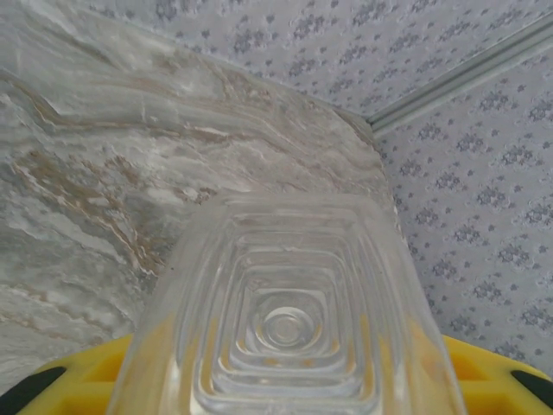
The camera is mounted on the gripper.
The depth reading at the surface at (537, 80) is 23.7 inches.
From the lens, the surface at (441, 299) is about 28.1 inches away.
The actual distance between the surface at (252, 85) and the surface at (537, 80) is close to 20.2 inches.
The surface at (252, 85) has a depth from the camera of 19.7 inches.
